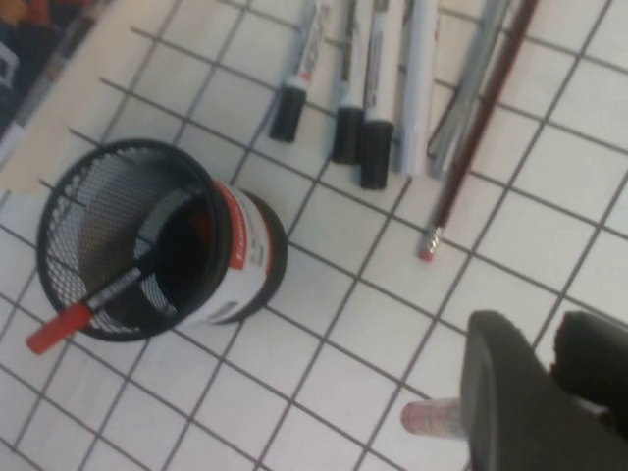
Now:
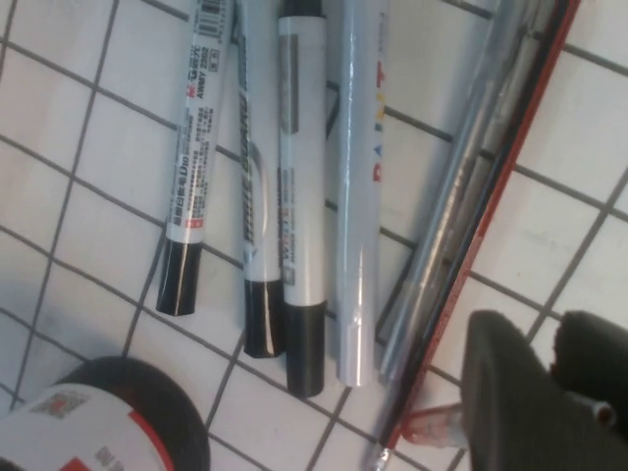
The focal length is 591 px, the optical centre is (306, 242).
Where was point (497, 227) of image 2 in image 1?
[511, 72]
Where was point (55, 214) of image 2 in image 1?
[198, 88]
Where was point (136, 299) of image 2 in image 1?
[247, 144]
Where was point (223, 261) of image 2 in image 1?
[317, 112]
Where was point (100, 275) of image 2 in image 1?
[223, 128]
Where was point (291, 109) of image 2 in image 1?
out of view
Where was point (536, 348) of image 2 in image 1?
[538, 150]
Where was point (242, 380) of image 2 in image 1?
[322, 194]
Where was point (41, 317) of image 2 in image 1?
hidden
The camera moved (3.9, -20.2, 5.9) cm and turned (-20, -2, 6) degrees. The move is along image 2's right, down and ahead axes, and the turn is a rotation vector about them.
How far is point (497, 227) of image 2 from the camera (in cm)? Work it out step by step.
Match in image 1: (511, 72)
Lens distortion: small
With the camera's turn undone = (511, 72) rotated by (20, 2, -6) degrees = (543, -221)
Shift in y = -221 - 227 = -448 px
Pixels from centre = -221 - 242 = -463 px
Depth = (focal length · move down - pixels from centre · move ahead) / shift = (591 · (-20.2) - (-463) · 5.9) / (-448) = (-11938.2 - (-2731.7)) / (-448) = -9206.5 / (-448) = 20.6 cm
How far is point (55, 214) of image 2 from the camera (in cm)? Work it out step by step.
Match in image 1: (198, 88)
Lens distortion: small
With the camera's turn undone = (198, 88) rotated by (20, 2, -6) degrees = (173, -149)
Shift in y = -149 - 214 = -363 px
Pixels from centre = -149 - 242 = -391 px
Depth = (focal length · move down - pixels from centre · move ahead) / shift = (591 · (-20.2) - (-391) · 5.9) / (-363) = (-11938.2 - (-2306.9)) / (-363) = -9631.3 / (-363) = 26.5 cm
